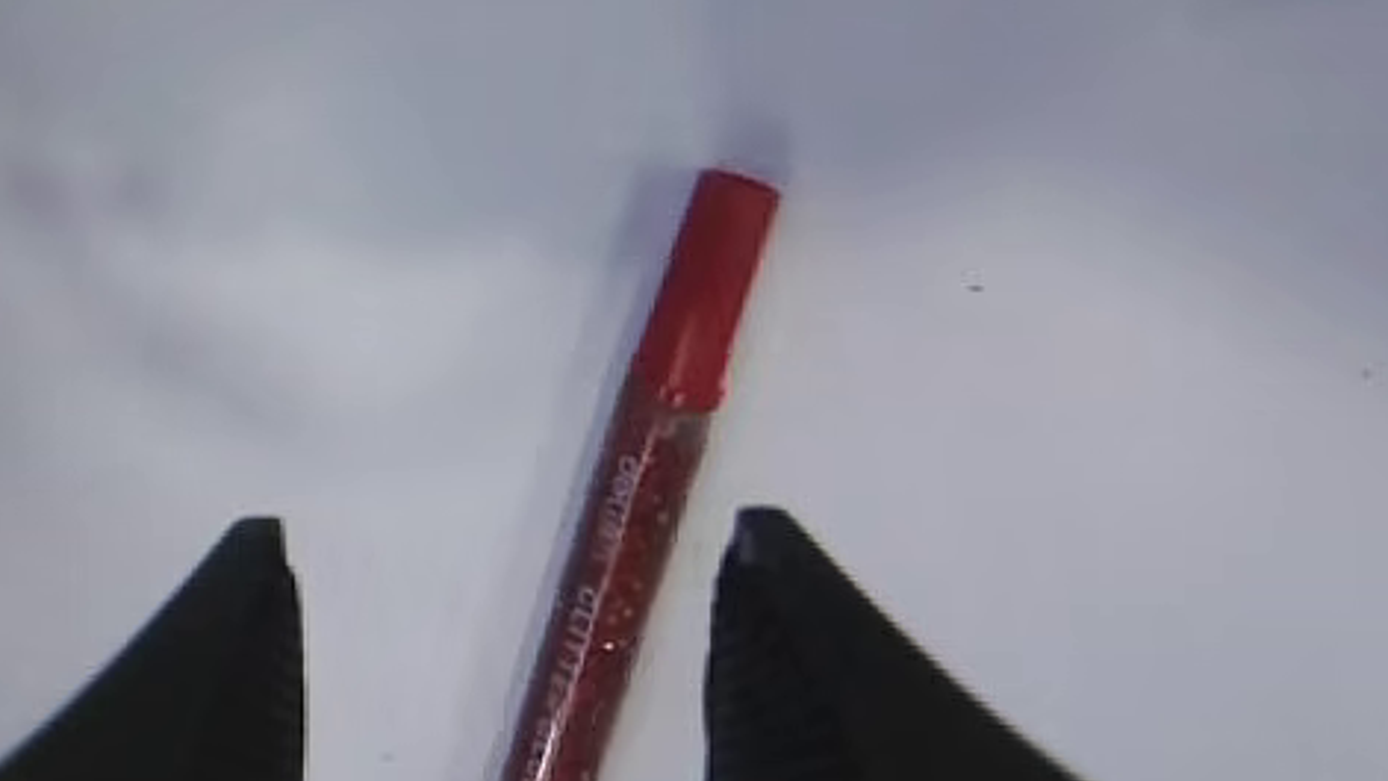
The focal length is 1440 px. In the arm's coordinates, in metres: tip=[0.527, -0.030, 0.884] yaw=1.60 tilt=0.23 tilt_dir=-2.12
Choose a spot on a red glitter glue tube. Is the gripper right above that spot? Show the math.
Red glitter glue tube: pixel (670, 393)
Where the gripper would land: (604, 237)
Gap right in the image ~ 0.011 m
Gap up in the image ~ -0.017 m
Image right, in the arm's axes = (cos(yaw), sin(yaw)) = (cos(1.60), sin(1.60)) = (-0.029, 1.000)
Image up, in the arm's axes = (-sin(yaw), cos(yaw)) = (-1.000, -0.029)
Move = gap right * image right + gap up * image up = 0.011 * (-0.029, 1.000) + (-0.017) * (-1.000, -0.029) = (0.017, 0.011) m
Goal = tip + move = (0.527, -0.030) + (0.017, 0.011) = (0.544, -0.019) m
Length of the move = sqrt(0.017**2 + 0.011**2) = 0.02025 m
Lined up (within 0.02 m)? 0.02025 >= 0.02, so no
